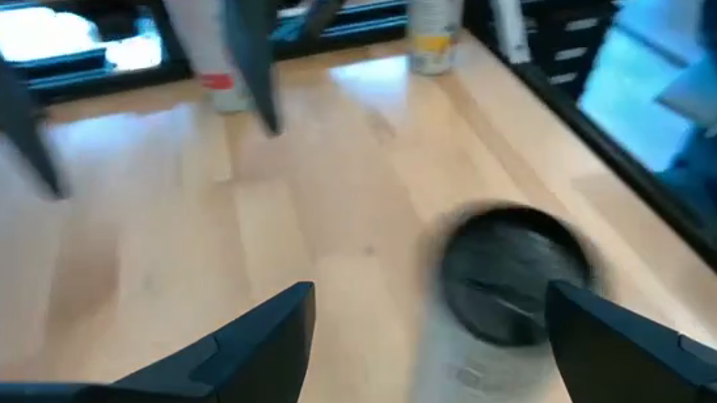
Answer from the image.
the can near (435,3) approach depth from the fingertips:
38.5 cm
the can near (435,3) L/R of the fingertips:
Right
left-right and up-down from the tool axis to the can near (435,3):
4.0 cm to the right, then 12.1 cm up
